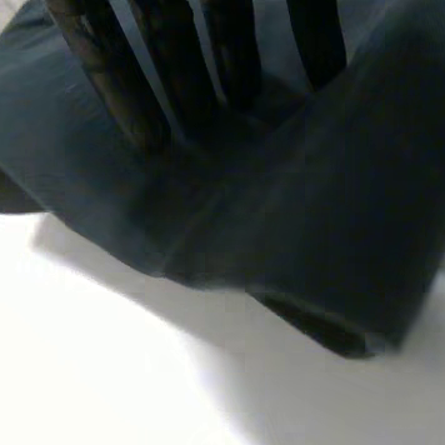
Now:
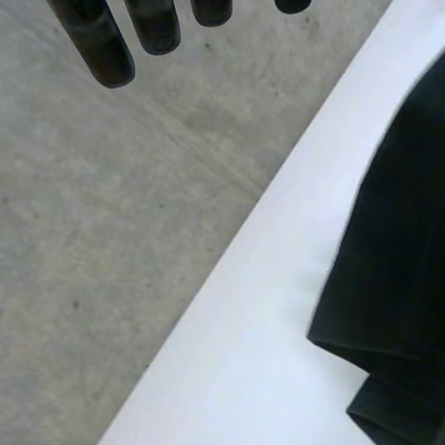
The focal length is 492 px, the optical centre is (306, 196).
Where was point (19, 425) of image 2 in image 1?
out of view
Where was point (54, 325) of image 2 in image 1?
out of view
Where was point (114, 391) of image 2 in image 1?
out of view
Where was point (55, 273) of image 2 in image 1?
out of view
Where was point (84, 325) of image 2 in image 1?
out of view
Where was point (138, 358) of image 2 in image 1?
out of view
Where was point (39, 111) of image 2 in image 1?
out of view
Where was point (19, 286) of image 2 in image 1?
out of view
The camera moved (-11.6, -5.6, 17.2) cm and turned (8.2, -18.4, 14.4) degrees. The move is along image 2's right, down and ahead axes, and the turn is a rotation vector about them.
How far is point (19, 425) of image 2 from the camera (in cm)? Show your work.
Match in image 1: out of view, so can't triangulate
Depth by eye ~ 47.0 cm
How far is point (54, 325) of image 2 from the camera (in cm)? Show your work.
Match in image 1: out of view, so can't triangulate
Depth by eye ~ 48.4 cm
